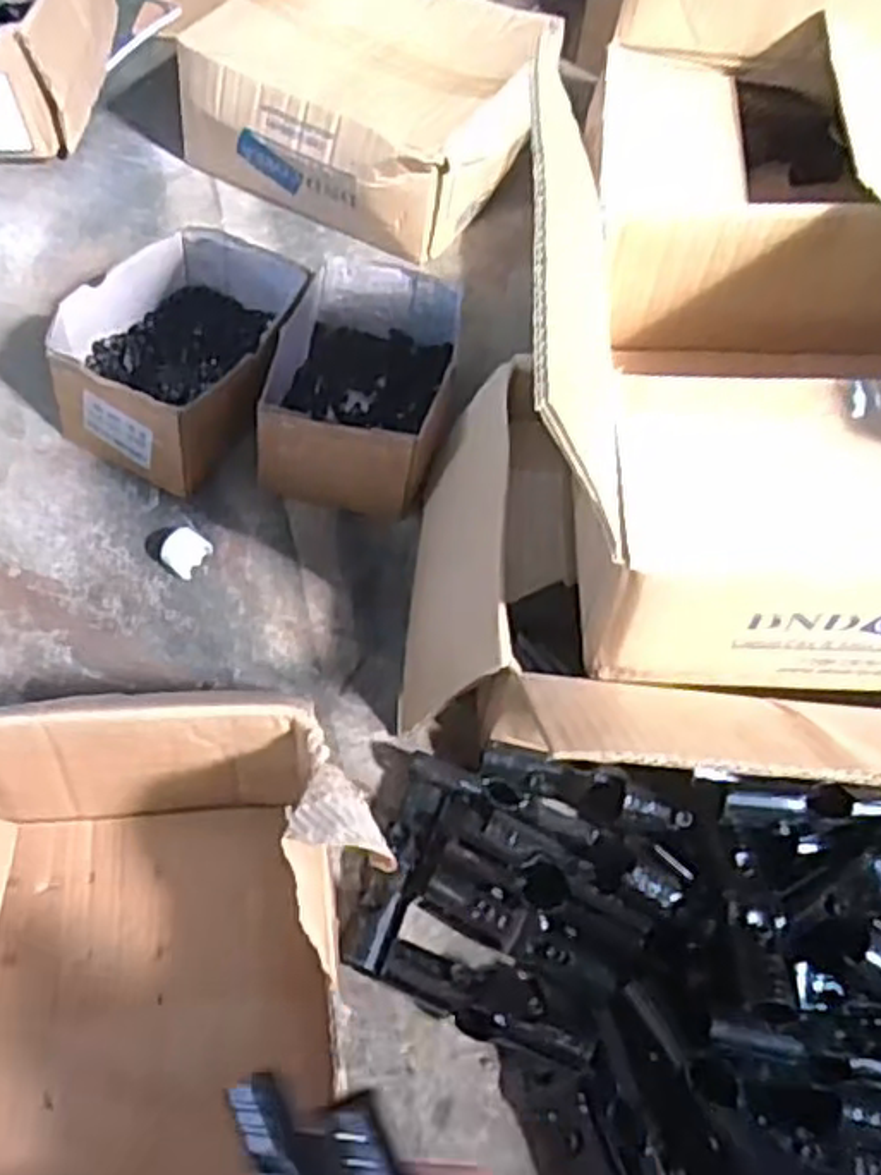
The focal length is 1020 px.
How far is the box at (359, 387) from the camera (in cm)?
88.2
